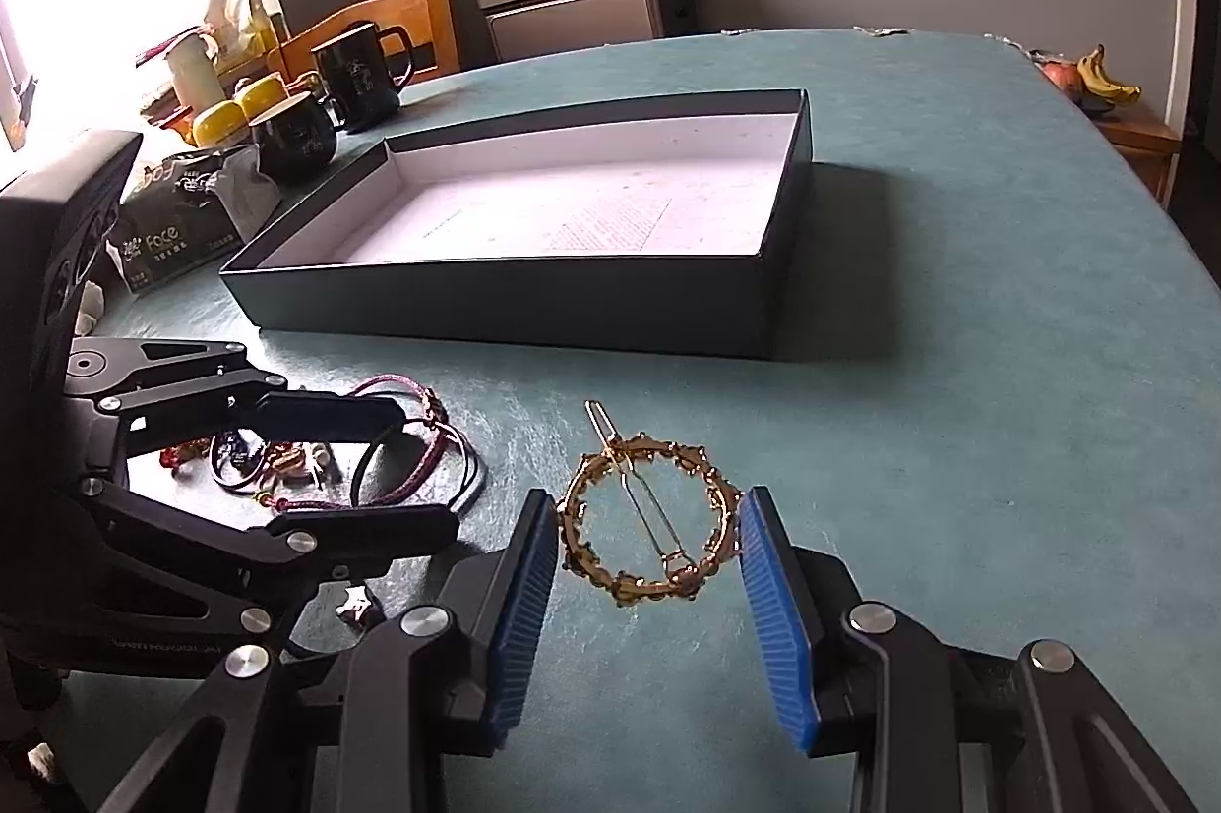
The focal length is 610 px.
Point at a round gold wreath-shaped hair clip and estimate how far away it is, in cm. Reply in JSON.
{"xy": [686, 574], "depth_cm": 12.1}
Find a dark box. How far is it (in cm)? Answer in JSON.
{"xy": [637, 223], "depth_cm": 29.0}
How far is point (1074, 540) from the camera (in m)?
0.128
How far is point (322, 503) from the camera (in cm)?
18.5
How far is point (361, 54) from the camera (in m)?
0.567
